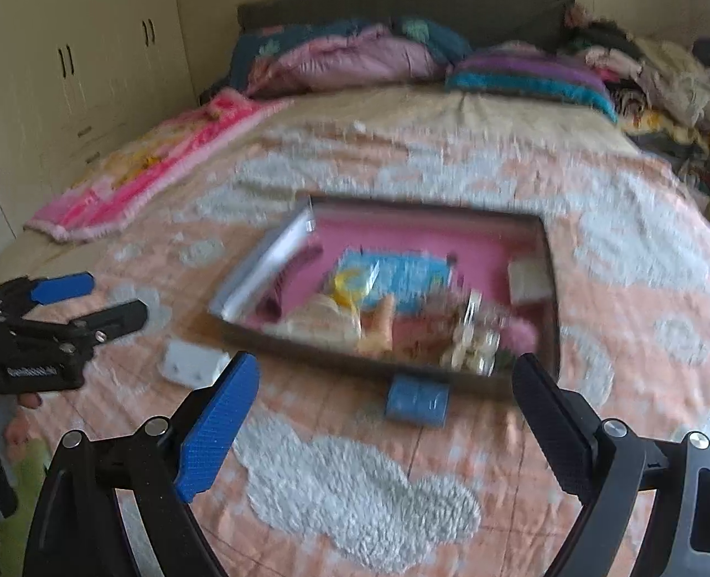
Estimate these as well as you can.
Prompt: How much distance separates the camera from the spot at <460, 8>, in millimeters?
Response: 1334mm

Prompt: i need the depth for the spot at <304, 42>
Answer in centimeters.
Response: 105.5cm

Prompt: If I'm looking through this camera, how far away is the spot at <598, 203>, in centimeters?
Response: 41.7cm

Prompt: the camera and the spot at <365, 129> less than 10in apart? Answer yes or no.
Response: No

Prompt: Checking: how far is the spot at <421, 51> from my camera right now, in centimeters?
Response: 103.5cm

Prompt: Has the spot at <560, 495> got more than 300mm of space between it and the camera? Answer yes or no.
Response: No

